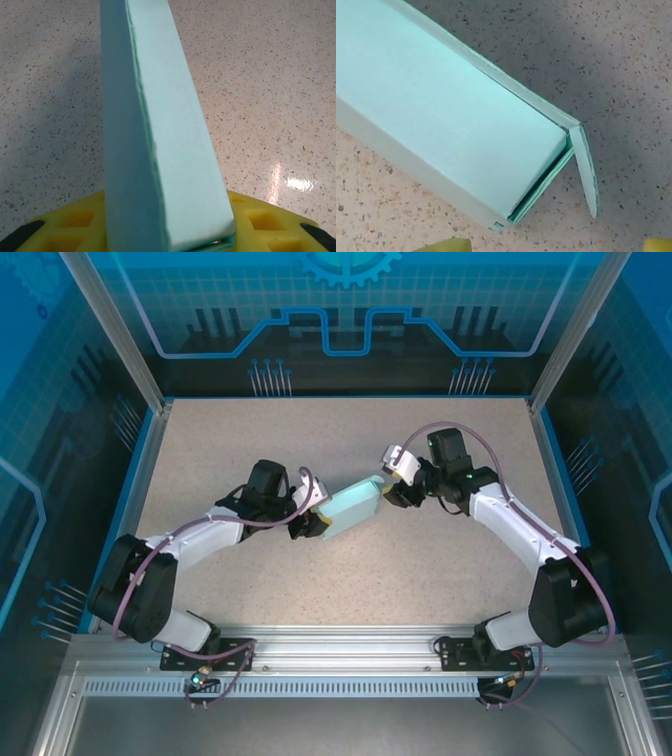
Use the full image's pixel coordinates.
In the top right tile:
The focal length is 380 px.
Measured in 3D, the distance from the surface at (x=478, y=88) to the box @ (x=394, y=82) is 29 millimetres.
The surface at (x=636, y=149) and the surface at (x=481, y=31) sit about 152 millimetres from each other.
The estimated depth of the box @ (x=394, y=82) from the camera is 139 millimetres.
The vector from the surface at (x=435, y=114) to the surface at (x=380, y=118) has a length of 18 millimetres.
